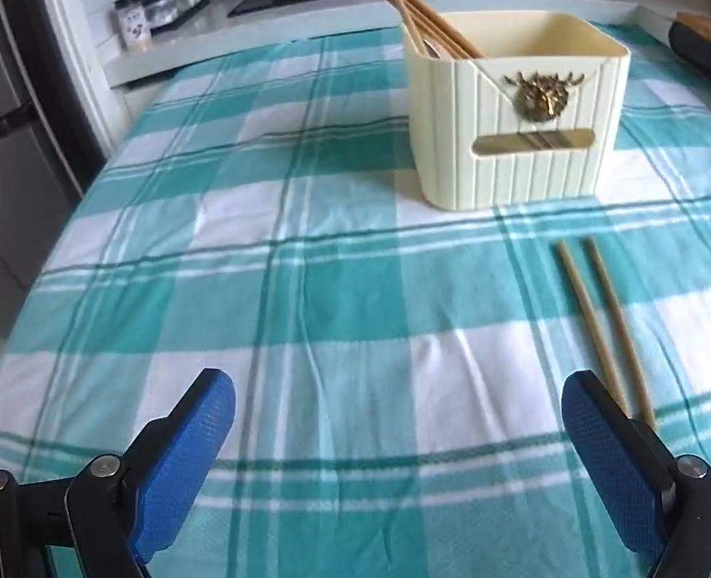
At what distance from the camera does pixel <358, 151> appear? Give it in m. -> 0.404 m
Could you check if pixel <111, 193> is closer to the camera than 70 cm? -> yes
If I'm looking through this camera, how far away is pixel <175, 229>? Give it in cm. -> 36.9 cm
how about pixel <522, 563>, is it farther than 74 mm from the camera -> yes
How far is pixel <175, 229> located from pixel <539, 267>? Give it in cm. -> 30.3 cm
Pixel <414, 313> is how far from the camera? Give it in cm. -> 27.5 cm
